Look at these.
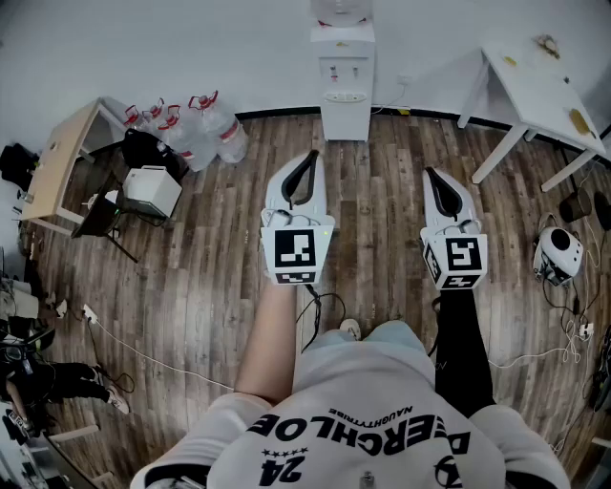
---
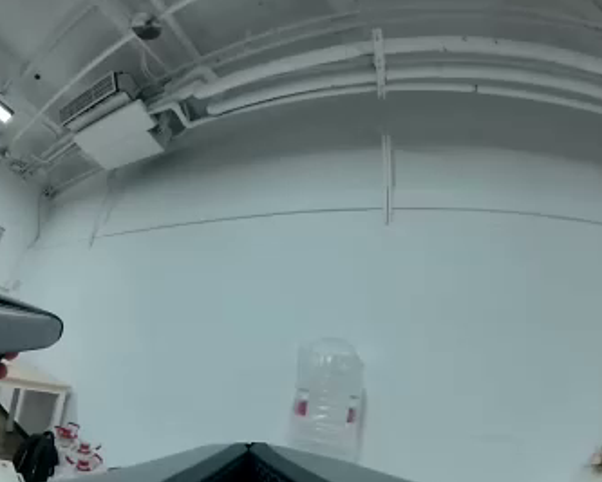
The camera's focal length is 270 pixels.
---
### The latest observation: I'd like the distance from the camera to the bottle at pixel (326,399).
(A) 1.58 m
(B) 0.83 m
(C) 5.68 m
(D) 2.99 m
B

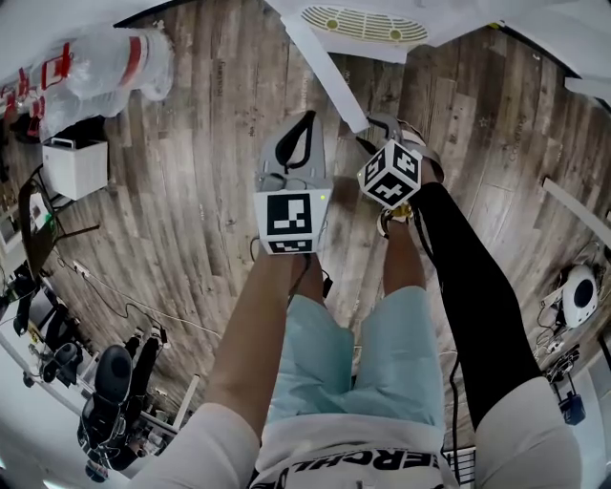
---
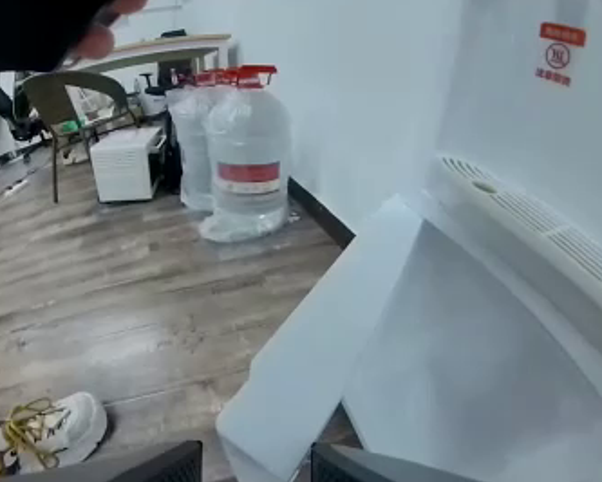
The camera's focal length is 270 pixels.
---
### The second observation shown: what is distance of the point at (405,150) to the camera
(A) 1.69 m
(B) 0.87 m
A

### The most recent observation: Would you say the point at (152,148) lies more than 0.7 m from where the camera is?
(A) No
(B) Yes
B

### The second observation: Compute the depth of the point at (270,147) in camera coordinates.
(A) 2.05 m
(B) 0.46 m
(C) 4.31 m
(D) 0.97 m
A

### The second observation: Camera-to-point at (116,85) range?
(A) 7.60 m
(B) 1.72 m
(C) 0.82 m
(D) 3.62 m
B

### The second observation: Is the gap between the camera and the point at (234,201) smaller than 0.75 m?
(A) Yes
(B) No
B

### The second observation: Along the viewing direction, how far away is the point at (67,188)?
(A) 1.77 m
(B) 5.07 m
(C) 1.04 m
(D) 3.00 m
D

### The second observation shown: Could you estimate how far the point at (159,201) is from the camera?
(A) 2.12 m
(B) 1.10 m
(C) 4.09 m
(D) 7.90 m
A

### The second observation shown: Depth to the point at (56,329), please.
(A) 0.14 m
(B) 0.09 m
A

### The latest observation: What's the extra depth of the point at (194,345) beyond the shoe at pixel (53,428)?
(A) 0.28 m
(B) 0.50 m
A

